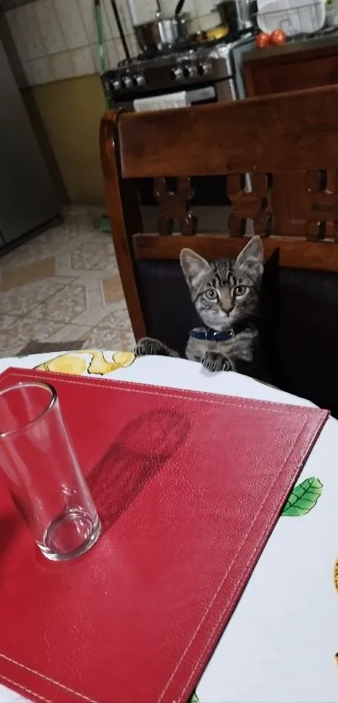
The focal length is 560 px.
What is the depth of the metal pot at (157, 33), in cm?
258.6
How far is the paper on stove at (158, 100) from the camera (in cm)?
238.9
